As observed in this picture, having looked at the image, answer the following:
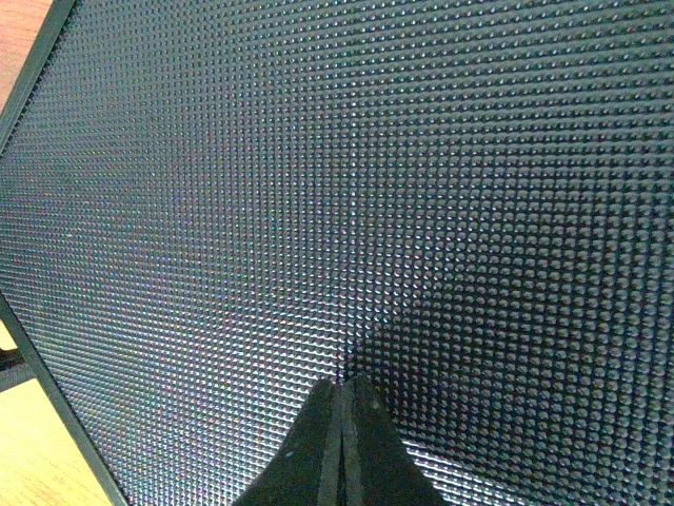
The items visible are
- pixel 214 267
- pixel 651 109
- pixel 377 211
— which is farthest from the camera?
pixel 214 267

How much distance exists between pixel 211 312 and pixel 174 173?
0.04m

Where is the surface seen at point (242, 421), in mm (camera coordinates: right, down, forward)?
(-25, 45, 110)

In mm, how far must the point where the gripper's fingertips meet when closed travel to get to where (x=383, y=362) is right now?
15

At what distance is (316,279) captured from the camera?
93 millimetres

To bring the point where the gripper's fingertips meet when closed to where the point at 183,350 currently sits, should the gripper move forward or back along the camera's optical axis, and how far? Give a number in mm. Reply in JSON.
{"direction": "forward", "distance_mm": 20}

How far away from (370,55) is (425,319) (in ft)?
0.18

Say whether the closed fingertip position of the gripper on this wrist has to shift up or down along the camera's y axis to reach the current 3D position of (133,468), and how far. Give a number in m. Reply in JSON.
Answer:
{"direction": "down", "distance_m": 0.035}

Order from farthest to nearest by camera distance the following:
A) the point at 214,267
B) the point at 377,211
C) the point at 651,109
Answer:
1. the point at 214,267
2. the point at 377,211
3. the point at 651,109

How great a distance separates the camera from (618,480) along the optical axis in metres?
0.07

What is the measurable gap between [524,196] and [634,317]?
27mm

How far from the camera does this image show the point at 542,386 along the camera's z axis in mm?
75

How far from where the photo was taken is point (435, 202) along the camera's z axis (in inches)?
3.14

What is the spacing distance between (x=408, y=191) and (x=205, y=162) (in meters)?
0.05

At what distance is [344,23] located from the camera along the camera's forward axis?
0.09 meters

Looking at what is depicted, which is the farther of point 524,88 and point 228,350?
point 228,350

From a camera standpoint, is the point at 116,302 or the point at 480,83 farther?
the point at 116,302

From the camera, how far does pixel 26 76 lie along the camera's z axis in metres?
0.13

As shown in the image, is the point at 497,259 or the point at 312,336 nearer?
the point at 497,259

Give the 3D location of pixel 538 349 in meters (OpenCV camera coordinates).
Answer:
(0.037, 0.018, 0.075)

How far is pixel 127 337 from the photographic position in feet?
0.41

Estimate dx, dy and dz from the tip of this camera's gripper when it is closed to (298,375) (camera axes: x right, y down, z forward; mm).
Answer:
(-11, -4, 5)

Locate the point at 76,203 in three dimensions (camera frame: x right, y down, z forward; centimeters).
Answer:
(-8.1, -1.5, 12.7)

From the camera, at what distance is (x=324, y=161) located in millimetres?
89

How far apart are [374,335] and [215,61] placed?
0.07 metres

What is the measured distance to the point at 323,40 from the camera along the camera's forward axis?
0.09m

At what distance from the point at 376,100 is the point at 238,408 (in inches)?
3.32
